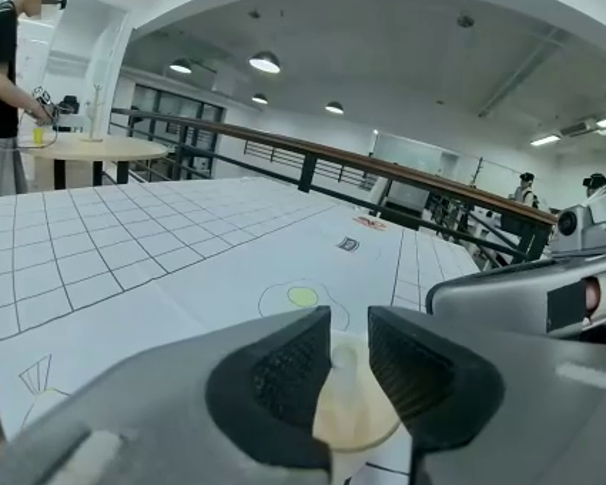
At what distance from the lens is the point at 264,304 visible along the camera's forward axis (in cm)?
29.7

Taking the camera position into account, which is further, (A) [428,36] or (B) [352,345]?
(A) [428,36]

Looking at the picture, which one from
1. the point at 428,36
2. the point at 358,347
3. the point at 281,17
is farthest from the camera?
the point at 281,17

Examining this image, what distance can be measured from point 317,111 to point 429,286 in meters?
5.671

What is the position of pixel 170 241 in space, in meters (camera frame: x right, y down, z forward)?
(-0.236, 0.005, 0.370)

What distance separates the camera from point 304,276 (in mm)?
380

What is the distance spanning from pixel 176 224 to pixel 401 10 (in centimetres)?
374.5

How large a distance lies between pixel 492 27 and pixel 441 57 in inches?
47.18

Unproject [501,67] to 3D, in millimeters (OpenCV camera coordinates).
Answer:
(3216, -2836, 1880)

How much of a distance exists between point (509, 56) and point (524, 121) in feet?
7.321

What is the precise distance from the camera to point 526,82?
5.912ft

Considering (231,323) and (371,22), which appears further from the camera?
(371,22)

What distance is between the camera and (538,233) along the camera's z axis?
65.6 cm

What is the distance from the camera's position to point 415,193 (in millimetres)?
5958

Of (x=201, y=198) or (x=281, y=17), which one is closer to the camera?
(x=201, y=198)

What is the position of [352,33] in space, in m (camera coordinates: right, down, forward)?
(0.707, -3.573, 2.589)

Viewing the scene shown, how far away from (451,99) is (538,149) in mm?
2572

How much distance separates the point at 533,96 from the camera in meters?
1.993

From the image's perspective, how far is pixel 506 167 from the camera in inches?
137.60

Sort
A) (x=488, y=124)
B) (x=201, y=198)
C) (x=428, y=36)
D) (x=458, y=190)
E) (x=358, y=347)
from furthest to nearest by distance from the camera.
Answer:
(x=488, y=124)
(x=428, y=36)
(x=458, y=190)
(x=201, y=198)
(x=358, y=347)

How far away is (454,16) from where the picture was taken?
4.682 feet

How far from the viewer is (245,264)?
0.371m

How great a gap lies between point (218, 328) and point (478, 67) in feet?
15.612
